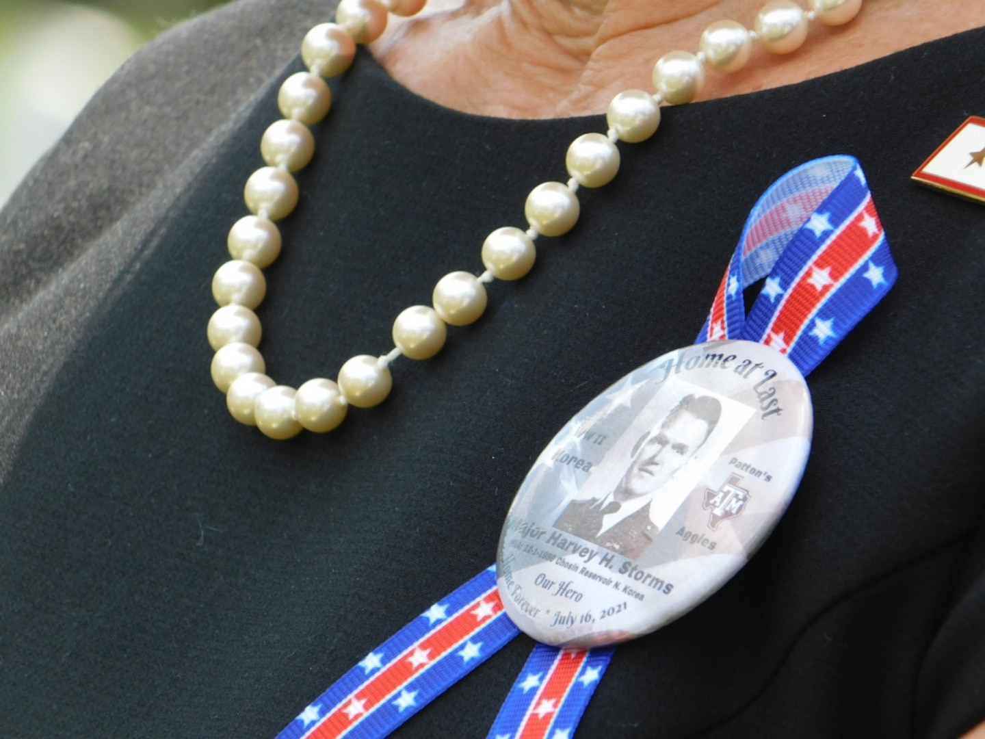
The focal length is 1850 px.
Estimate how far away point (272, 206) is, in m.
0.401
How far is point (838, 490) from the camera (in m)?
0.299
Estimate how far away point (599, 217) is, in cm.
35.6
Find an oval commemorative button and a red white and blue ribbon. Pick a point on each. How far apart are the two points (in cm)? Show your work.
Oval commemorative button: at (656, 495), depth: about 30.2 cm
Red white and blue ribbon: at (806, 264), depth: about 31.3 cm
Difference in the image plane: about 4.6 cm
Depth difference = 31.3 - 30.2 = 1.1 cm
Distance = sqrt(difference in the image plane^2 + depth difference^2) = sqrt(4.6^2 + 1.1^2) = 4.7 cm
